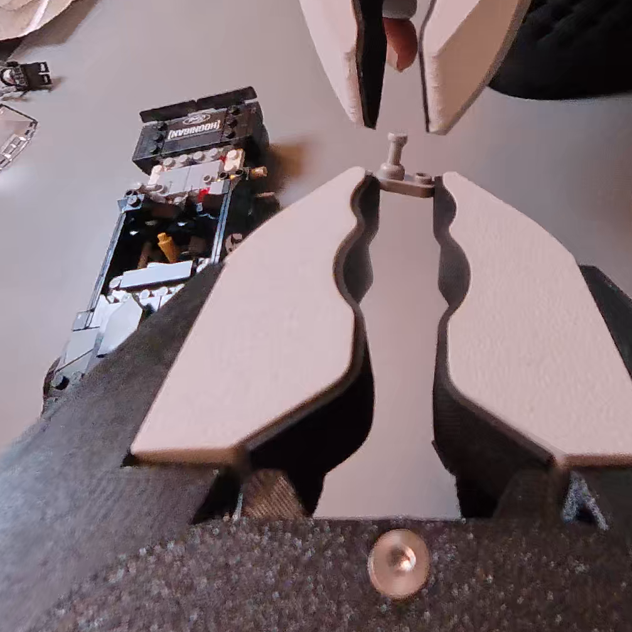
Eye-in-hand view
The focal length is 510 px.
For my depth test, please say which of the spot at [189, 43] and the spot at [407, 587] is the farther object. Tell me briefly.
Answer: the spot at [189, 43]
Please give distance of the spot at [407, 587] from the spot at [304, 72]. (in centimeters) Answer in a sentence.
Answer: I'd say 28.8 cm.
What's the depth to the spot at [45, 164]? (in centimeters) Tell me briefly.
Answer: Looks like 33.3 cm.
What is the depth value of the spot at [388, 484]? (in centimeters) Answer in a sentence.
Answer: It's about 18.1 cm away.
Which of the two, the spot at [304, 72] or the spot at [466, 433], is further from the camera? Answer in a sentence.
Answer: The spot at [304, 72] is the farther one.
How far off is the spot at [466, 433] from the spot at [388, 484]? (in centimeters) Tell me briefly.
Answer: Around 11.6 cm.
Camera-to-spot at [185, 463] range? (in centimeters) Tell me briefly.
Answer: Around 7.0 cm.
